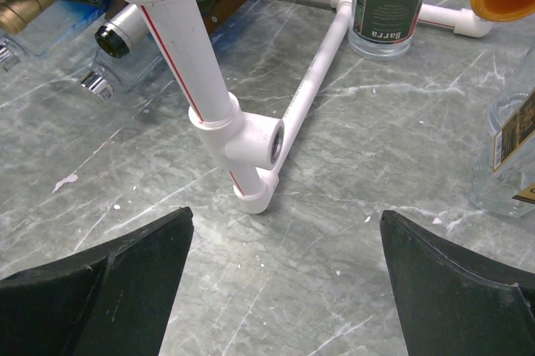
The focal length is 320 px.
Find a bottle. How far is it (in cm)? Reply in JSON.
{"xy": [384, 18], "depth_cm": 40.4}
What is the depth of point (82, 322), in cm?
7.5
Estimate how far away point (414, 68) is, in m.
0.456
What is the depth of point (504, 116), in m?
0.361
